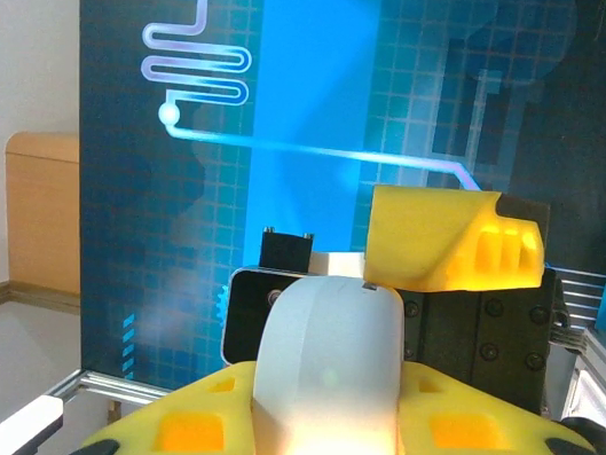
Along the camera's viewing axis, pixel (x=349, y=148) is 74.3 cm out.
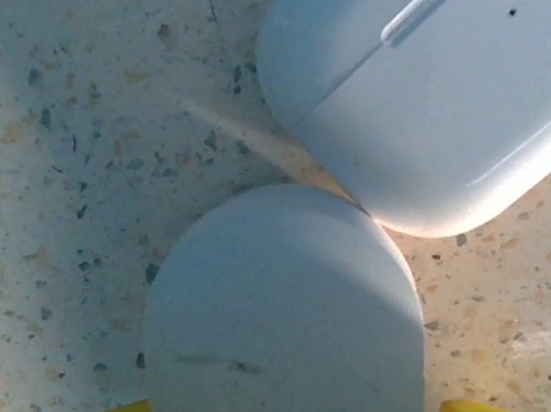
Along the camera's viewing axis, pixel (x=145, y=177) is 9.2 cm out.
